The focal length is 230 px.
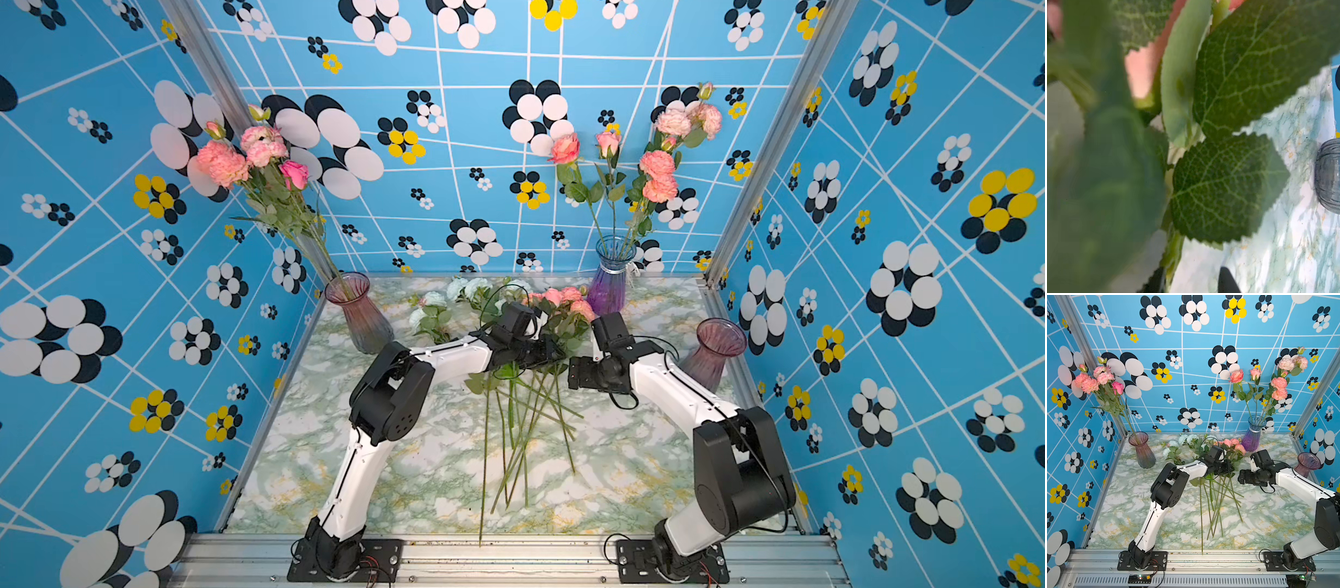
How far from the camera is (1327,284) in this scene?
0.376 m

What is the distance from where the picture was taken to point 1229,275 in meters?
0.086

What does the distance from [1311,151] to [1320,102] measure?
0.288 ft

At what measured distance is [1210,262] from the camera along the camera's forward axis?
6.11 inches

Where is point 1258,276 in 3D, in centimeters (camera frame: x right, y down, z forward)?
(5.8, 11.0, 20.3)

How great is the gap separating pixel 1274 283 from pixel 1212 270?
0.110m

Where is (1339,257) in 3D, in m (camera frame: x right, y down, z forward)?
(0.282, 0.202, 0.442)

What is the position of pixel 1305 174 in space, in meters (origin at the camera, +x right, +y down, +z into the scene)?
(0.148, 0.035, 0.304)

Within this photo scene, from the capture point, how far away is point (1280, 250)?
0.240 meters

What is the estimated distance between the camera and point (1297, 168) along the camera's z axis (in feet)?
0.921

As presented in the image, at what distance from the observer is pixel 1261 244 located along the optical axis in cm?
21.0

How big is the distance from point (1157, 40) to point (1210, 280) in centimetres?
14.6

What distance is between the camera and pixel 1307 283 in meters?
0.301

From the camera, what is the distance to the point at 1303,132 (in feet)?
0.988

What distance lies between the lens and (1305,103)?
30.9 cm
